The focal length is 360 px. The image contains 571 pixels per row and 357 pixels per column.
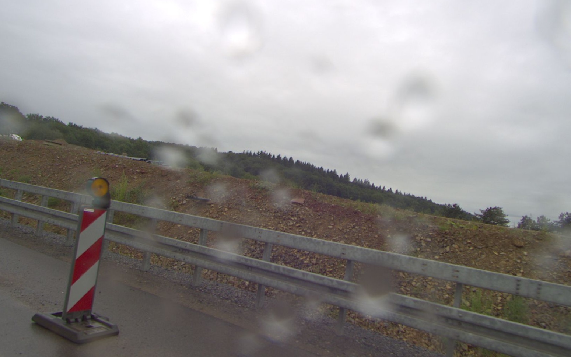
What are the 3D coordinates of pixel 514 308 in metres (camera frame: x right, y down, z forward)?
(4.92, 2.68, 7.44)

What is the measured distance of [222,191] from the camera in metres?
16.1

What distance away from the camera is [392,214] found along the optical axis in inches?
491

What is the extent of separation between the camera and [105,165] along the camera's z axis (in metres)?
22.2

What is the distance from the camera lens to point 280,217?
43.1 feet

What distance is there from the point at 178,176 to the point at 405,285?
12876 millimetres

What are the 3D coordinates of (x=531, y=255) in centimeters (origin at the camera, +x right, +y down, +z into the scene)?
(650, 194, 921)

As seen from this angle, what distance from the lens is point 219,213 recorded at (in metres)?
14.3

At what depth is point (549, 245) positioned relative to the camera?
372 inches

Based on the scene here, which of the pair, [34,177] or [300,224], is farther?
[34,177]

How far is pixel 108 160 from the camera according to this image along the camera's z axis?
22996 mm

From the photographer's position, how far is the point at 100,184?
20.1 m

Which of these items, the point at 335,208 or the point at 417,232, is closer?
the point at 417,232

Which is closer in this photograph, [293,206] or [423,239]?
[423,239]

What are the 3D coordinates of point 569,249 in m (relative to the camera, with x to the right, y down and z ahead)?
(7.65, 1.85, 9.34)

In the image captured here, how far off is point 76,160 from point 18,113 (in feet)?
38.3

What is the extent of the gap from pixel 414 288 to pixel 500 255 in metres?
2.62

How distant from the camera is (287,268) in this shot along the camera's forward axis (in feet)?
35.1

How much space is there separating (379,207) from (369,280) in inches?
163

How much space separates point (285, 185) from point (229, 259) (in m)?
5.62

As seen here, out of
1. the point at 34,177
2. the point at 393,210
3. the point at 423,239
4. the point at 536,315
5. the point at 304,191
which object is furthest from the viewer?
the point at 34,177

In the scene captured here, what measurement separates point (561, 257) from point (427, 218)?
406 centimetres

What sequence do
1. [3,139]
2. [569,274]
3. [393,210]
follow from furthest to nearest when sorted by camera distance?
[3,139] → [393,210] → [569,274]
